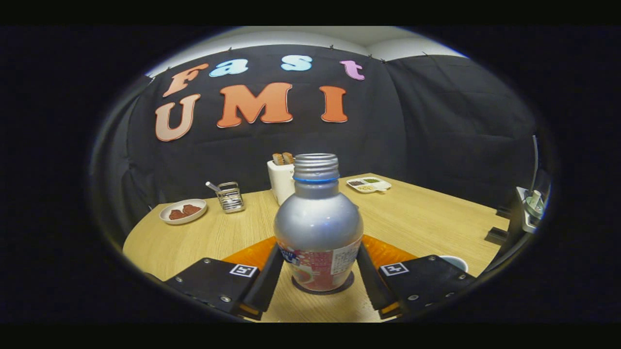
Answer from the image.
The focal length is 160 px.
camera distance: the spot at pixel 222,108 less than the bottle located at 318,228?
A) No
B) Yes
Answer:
A)
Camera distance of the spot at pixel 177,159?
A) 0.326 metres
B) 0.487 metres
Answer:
B)
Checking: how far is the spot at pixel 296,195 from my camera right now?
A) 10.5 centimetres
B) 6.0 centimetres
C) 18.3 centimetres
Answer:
A)
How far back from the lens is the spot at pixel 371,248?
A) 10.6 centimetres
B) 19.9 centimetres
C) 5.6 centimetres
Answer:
A)
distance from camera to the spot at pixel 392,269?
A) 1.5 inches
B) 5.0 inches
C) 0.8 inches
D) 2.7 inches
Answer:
D)
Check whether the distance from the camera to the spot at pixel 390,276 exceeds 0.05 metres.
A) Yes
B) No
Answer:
A)
